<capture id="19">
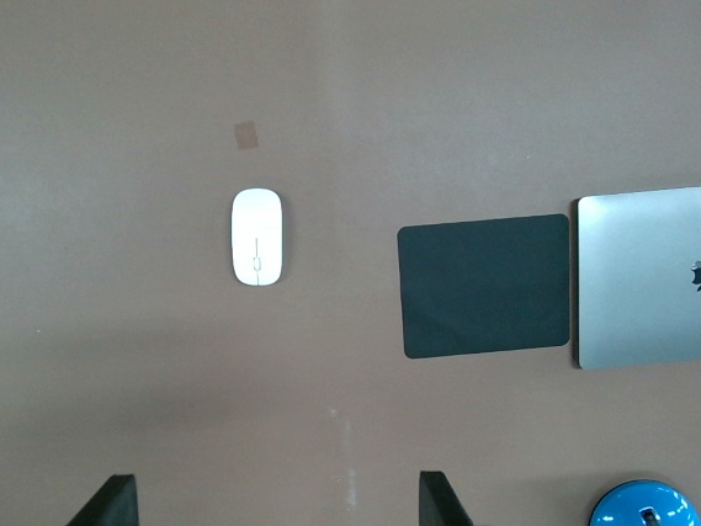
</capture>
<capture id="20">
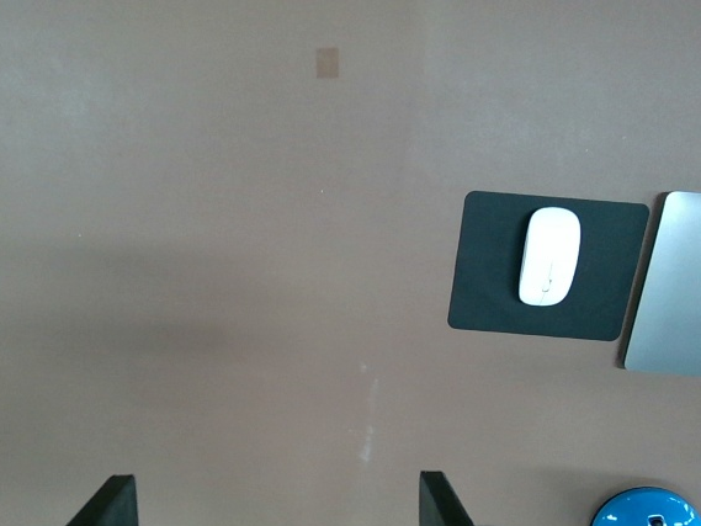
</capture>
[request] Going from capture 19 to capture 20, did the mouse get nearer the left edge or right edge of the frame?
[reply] Right edge
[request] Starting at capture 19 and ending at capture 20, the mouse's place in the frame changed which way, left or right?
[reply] Right
